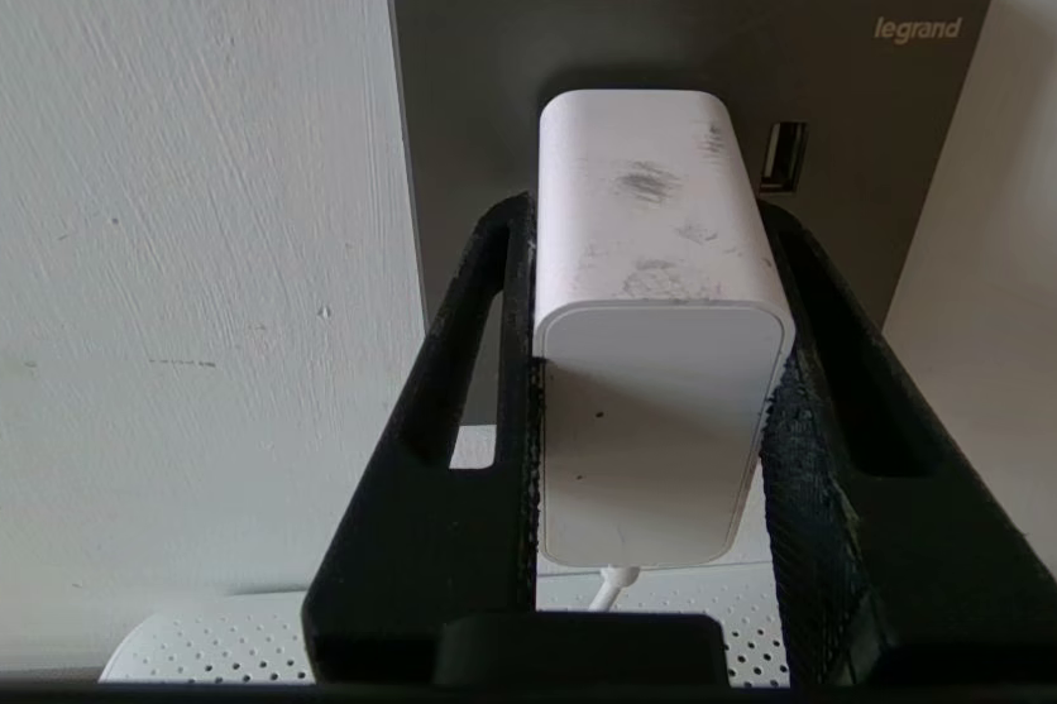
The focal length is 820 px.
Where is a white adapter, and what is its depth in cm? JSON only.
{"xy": [644, 197], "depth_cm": 10.6}
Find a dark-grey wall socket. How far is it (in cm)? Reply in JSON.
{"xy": [468, 73], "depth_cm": 12.2}
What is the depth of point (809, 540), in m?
0.08
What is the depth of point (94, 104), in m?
0.13
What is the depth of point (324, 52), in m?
0.13
